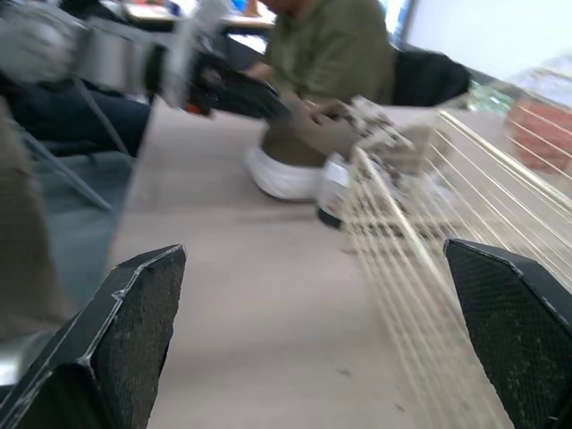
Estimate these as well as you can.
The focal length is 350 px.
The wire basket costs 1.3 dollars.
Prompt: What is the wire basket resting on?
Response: The wire basket is resting on the table.

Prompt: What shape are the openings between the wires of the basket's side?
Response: The openings are long and narrow, like thin slots.

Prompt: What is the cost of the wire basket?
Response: 1.3 dollars

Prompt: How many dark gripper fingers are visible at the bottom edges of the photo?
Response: Two

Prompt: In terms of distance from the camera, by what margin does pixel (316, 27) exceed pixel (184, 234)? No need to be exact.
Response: 20 inches

